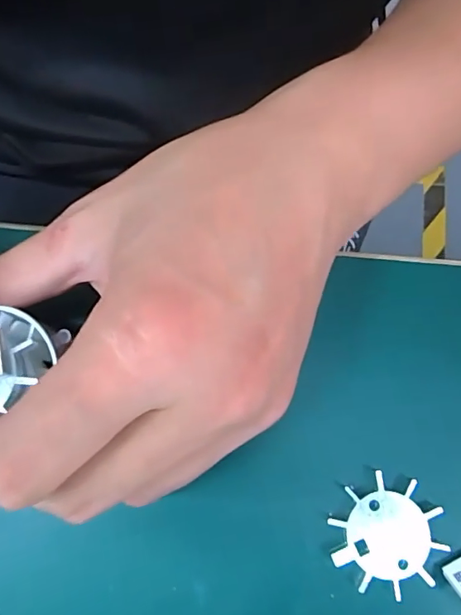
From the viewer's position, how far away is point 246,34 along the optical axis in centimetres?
25.5

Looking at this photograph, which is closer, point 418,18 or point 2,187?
point 418,18

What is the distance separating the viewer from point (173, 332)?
0.113 metres

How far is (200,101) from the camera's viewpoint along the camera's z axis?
0.286m

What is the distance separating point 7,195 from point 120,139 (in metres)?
0.107

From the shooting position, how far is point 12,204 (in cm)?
36.1

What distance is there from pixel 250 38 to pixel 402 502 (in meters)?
0.229

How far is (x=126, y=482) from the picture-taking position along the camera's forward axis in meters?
0.126

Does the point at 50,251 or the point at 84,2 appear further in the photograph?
the point at 84,2

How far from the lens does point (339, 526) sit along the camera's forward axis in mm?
173

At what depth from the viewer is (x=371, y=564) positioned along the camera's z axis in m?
0.170

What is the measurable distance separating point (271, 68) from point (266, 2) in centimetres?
3.1

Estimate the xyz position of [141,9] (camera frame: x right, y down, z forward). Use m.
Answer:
(-0.045, -0.148, 0.249)

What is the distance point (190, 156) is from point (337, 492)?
0.420ft

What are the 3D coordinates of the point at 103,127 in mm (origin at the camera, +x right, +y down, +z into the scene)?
(-79, -112, 309)

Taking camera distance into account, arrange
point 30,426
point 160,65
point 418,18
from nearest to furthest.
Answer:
point 30,426, point 418,18, point 160,65

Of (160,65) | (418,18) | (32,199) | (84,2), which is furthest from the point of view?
(32,199)

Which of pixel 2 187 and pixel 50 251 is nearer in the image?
pixel 50 251

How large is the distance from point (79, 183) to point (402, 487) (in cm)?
29.3

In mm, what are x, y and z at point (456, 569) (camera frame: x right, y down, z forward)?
(78, 90, 168)

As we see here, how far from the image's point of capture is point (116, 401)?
11.2 centimetres

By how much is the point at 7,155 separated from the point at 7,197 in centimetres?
3.1

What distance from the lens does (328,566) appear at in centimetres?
17.3
